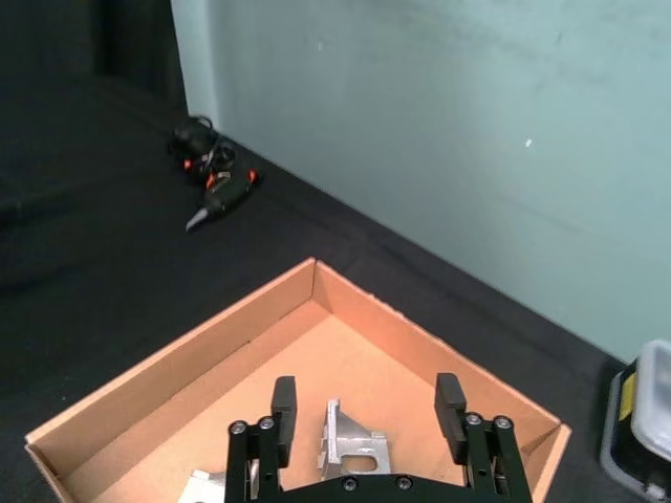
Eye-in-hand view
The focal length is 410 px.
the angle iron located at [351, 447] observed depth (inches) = 9.5
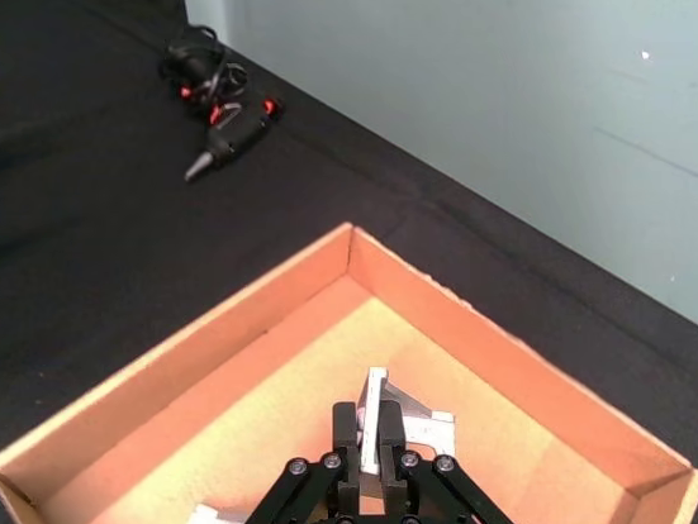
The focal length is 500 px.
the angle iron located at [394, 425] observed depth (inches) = 5.9
